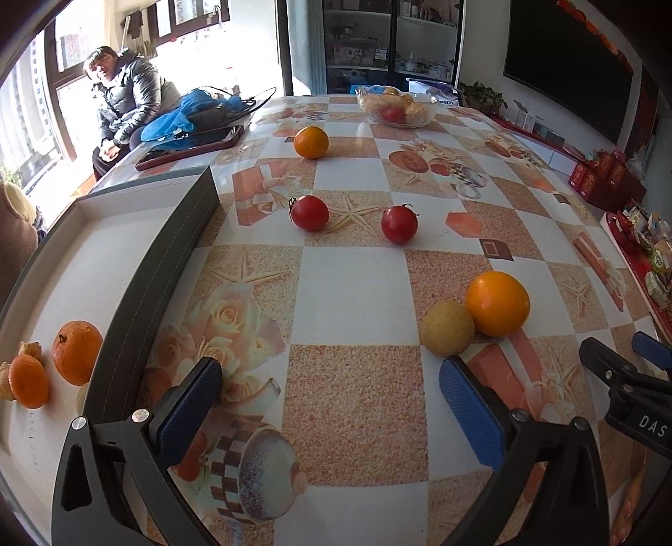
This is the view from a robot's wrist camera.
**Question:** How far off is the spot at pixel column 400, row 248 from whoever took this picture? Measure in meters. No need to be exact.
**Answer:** Around 0.16 m

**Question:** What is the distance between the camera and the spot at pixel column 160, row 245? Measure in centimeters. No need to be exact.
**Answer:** Around 12 cm

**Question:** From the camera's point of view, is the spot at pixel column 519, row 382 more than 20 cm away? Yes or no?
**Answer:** No

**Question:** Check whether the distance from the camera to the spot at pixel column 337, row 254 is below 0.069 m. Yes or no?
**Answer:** No

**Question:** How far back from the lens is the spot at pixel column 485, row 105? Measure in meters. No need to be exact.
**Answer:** Around 1.34 m

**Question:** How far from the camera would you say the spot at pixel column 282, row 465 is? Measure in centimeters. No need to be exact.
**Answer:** Around 9 cm

